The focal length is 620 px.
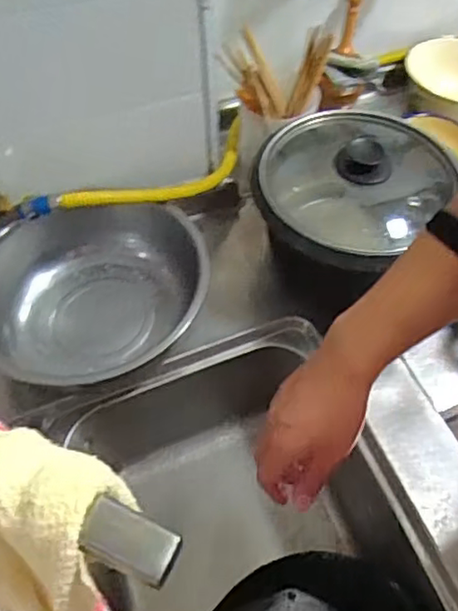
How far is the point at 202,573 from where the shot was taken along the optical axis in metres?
0.87

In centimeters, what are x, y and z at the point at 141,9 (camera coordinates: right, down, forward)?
(-9.9, -33.0, 65.9)

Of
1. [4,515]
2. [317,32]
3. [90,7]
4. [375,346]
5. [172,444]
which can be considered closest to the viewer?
[4,515]

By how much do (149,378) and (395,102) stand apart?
0.66 m

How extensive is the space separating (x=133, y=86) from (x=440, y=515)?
611 millimetres

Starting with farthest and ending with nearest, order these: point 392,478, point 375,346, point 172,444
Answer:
point 172,444 > point 392,478 > point 375,346

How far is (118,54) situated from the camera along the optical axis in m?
0.70

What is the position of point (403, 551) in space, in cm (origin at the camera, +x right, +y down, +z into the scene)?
(18.9, 25.9, 69.6)

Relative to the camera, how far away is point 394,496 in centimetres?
70.4

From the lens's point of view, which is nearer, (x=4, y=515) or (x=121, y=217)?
(x=4, y=515)

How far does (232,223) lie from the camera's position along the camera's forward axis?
0.97 meters

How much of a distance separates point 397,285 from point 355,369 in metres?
0.07

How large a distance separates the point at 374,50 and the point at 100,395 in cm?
73.1

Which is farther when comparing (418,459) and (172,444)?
(172,444)

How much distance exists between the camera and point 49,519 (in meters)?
0.36

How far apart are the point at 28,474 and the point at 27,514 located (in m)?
0.02

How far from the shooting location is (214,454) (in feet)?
3.00

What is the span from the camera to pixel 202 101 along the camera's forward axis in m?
0.79

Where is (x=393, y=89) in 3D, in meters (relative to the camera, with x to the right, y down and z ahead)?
(0.293, -0.383, 1.041)

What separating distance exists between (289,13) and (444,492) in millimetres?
698

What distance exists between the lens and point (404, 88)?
103.9 cm

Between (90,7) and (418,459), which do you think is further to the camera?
(418,459)

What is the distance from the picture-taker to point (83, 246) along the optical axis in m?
0.85
